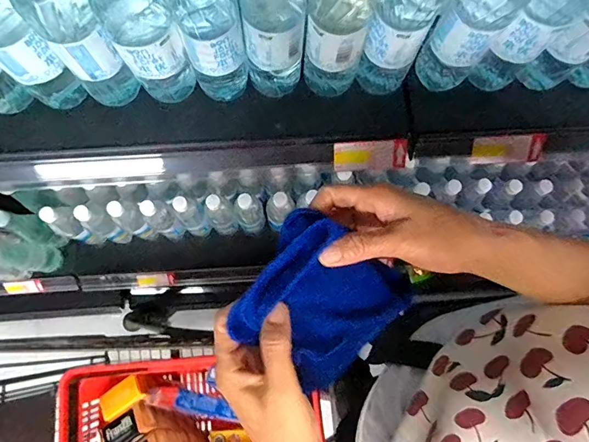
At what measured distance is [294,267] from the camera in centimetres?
31.6

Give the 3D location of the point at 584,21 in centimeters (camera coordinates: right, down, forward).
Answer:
(29.0, -20.0, 40.7)

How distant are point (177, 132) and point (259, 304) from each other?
0.548m

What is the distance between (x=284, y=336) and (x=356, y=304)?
0.220 ft

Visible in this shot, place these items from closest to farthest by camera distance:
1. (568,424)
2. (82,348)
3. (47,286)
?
(568,424) < (82,348) < (47,286)

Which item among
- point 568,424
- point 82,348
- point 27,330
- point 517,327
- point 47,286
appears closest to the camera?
point 568,424

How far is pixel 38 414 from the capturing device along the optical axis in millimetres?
801

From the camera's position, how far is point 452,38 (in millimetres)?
429

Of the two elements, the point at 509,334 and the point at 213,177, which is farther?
the point at 213,177

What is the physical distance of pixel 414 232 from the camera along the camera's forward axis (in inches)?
11.87

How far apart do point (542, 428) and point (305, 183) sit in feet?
2.311

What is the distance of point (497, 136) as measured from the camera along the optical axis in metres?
0.522

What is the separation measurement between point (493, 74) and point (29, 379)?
96.3 cm

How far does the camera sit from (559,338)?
316 mm

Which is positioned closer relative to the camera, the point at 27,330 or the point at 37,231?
the point at 37,231

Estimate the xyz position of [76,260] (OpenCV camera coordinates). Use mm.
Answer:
(-551, 100, 1027)

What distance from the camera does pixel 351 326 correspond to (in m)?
0.330

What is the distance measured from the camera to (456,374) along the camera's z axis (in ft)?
1.201

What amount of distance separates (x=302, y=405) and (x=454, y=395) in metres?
0.141

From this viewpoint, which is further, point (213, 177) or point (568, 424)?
point (213, 177)

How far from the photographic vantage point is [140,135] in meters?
0.750

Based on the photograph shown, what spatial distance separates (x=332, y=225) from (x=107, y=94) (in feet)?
1.126

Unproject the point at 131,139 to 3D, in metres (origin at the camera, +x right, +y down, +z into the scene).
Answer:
(-0.302, -0.152, 0.754)
